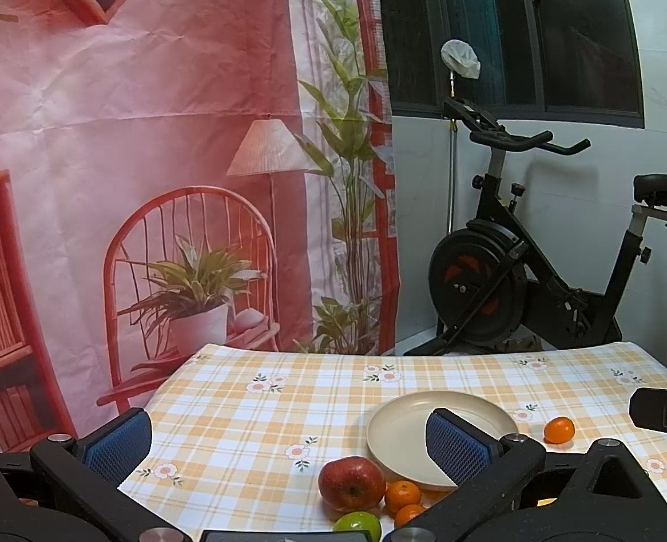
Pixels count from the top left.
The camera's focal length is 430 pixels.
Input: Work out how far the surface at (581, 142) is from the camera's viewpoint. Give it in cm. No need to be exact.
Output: 134 centimeters
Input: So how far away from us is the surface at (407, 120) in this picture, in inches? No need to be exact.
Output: 69 inches
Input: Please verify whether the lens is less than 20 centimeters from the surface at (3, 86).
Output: No
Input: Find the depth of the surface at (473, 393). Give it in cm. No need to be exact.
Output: 61 centimeters
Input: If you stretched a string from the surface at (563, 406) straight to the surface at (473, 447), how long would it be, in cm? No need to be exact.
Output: 56 centimeters
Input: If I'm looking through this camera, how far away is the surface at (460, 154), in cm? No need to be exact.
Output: 191 centimeters
